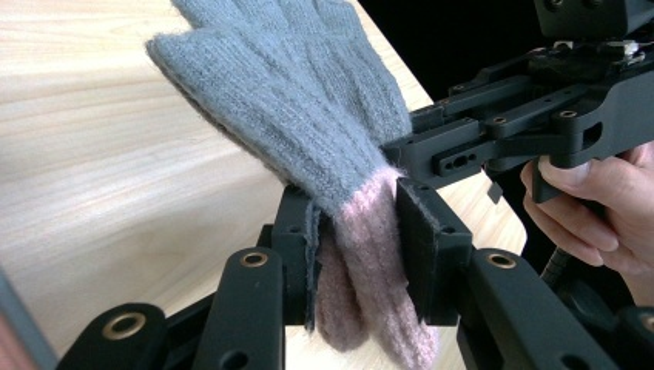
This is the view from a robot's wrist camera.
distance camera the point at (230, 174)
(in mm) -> 265 mm
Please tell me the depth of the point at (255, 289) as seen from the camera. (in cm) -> 6.0 cm
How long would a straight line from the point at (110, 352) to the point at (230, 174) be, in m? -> 0.224 m
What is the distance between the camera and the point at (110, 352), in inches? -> 1.9 in
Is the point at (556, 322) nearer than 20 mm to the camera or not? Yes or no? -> no
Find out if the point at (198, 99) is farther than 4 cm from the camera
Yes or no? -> yes
